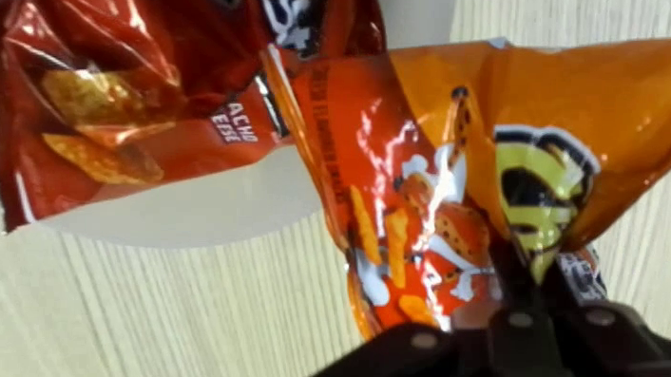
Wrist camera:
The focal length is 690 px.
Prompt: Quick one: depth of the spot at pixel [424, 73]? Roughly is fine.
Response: Approx. 15 cm

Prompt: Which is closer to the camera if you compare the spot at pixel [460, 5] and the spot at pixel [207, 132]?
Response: The spot at pixel [207, 132]

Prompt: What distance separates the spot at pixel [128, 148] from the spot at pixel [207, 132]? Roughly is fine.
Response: Approx. 2 cm

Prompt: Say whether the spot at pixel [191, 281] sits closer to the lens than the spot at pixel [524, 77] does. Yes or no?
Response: No

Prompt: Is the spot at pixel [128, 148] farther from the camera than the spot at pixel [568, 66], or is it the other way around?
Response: The spot at pixel [128, 148]

